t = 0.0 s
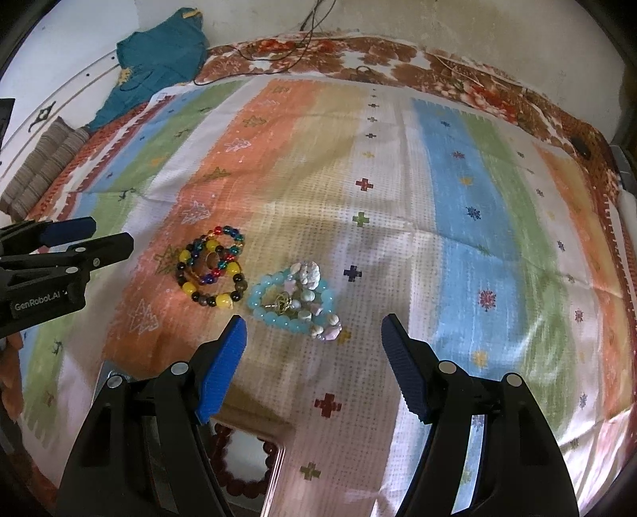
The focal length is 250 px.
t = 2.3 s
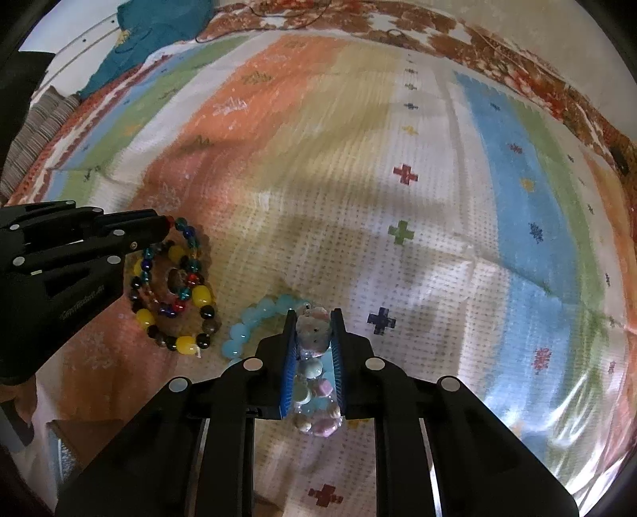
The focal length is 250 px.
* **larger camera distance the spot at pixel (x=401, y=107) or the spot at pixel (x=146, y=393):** the spot at pixel (x=401, y=107)
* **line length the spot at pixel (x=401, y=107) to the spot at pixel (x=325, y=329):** 9 in
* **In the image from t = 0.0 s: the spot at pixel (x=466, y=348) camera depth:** 7 in
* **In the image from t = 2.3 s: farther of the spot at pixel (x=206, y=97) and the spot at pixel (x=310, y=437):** the spot at pixel (x=206, y=97)
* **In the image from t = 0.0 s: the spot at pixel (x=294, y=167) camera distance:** 11 in
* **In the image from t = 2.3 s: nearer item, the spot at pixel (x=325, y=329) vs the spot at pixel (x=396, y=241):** the spot at pixel (x=325, y=329)
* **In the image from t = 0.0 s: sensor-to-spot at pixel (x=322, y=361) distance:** 7 in
